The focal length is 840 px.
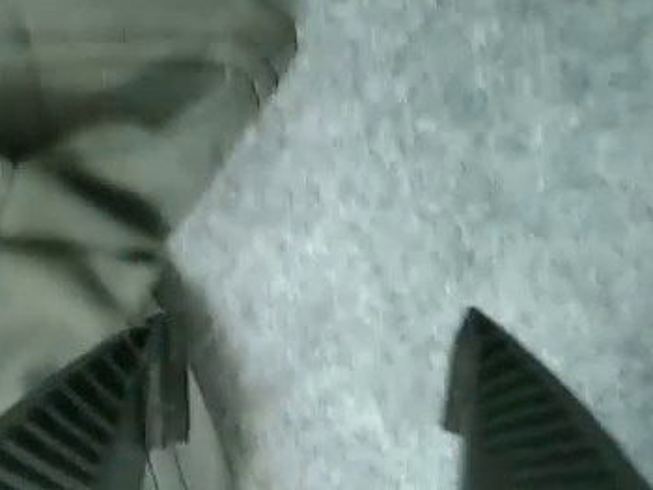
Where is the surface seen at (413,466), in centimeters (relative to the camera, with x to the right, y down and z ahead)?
(2.2, 5.8, 23.1)

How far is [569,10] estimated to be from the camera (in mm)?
191

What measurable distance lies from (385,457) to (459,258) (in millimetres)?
59

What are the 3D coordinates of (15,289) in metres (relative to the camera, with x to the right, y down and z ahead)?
(-0.063, 0.009, 0.167)

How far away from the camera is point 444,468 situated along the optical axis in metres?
0.23

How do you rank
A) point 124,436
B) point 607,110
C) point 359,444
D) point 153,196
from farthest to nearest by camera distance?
point 359,444 → point 607,110 → point 153,196 → point 124,436

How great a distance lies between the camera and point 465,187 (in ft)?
0.67

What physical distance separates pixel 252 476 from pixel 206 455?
37 millimetres

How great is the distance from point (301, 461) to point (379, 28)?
115mm

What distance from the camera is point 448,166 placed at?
20.2cm

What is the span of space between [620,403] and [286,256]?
0.305 feet

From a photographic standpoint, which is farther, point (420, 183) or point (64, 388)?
point (420, 183)

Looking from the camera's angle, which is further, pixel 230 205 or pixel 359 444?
pixel 359 444

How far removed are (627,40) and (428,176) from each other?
52mm

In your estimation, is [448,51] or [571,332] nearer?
[448,51]

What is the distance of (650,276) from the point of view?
21.4 cm

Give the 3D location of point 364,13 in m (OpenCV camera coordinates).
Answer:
(0.009, -0.052, 0.189)

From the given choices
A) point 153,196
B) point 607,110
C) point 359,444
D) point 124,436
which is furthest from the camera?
point 359,444

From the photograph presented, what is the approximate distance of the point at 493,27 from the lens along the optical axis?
7.53 inches

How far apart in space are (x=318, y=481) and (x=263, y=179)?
0.09 metres

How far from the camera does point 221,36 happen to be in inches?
7.31

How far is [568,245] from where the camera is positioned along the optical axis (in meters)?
0.21

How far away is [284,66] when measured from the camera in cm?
19.1
